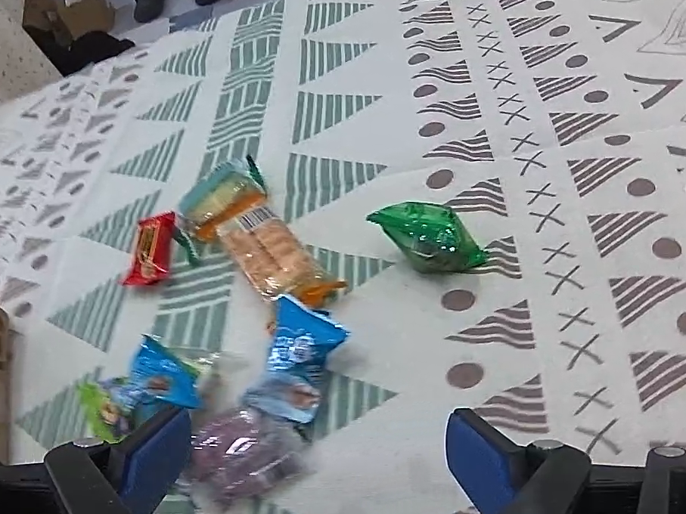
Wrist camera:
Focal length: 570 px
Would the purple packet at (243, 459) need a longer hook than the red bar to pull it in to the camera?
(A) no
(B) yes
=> (A)
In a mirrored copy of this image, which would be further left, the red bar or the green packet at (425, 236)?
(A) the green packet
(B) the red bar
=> (A)
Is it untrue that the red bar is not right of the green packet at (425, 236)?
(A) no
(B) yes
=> (A)
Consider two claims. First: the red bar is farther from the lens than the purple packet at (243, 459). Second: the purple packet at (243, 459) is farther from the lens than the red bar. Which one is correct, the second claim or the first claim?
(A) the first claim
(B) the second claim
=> (A)
